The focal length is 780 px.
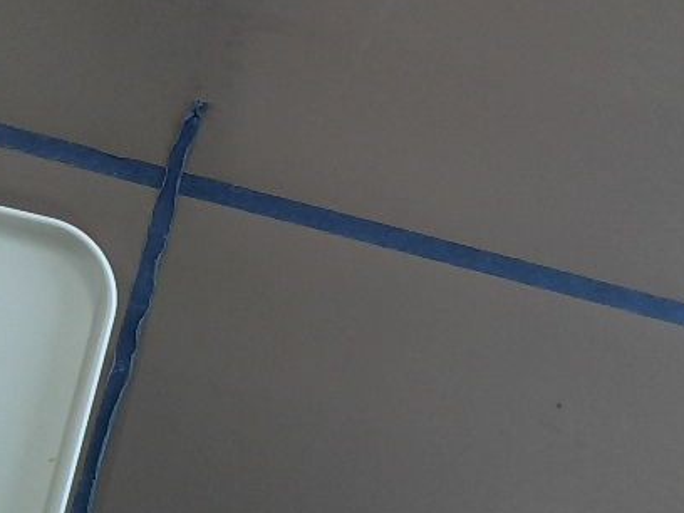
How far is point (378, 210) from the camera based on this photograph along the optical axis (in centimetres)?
34.6

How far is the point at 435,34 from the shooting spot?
351 millimetres

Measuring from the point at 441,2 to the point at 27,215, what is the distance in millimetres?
203

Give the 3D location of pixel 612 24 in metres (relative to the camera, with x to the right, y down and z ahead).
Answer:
(0.123, -0.106, 0.357)

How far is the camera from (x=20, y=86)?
33.6 centimetres

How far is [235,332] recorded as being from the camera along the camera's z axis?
13.37 inches

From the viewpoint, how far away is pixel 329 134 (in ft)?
1.13

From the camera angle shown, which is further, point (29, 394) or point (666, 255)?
point (666, 255)

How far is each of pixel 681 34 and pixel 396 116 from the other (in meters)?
0.14

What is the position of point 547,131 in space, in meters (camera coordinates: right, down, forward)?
(0.093, -0.056, 0.353)

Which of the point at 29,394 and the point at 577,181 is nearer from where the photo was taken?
the point at 29,394

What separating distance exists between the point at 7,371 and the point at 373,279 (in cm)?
16.1

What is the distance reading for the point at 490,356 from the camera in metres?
0.35

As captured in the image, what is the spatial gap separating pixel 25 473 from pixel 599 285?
26.3 centimetres

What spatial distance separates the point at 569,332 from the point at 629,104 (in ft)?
0.35

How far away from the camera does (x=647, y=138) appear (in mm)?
357

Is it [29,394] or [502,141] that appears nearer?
[29,394]

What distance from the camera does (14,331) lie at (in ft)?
1.08

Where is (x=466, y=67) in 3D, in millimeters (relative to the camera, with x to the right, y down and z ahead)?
(56, -85, 351)

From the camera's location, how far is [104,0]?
1.114ft

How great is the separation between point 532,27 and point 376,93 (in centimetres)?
7.7
